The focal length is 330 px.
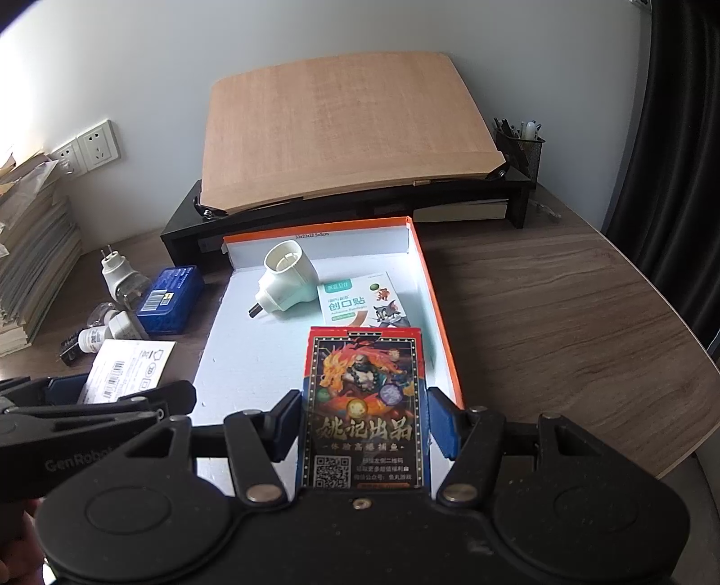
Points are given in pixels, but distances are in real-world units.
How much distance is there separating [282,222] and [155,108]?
0.358m

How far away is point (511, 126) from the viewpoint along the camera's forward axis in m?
0.469

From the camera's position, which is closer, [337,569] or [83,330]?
[337,569]

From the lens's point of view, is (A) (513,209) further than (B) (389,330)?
Yes

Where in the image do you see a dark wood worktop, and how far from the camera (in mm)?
(563,315), 314 mm

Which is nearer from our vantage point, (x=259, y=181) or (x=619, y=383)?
(x=619, y=383)

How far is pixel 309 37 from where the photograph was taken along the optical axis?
39.4cm

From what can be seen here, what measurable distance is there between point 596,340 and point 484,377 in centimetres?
14.1

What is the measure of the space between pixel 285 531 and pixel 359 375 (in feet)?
0.318

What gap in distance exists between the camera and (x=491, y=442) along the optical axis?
7.5cm

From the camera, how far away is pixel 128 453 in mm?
62

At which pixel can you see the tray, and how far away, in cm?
[441,333], 25.1 cm

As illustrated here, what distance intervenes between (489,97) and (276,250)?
19.32 inches

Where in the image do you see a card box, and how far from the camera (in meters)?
[365,405], 0.135 meters

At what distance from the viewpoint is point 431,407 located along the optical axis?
0.125 m

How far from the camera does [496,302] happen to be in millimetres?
337

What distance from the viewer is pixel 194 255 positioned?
0.439 meters

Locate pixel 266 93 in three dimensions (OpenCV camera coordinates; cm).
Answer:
(-14.0, -32.9, 40.5)

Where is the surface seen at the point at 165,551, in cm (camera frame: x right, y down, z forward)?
(-3.0, 3.7, 3.6)

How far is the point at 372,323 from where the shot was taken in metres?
0.282
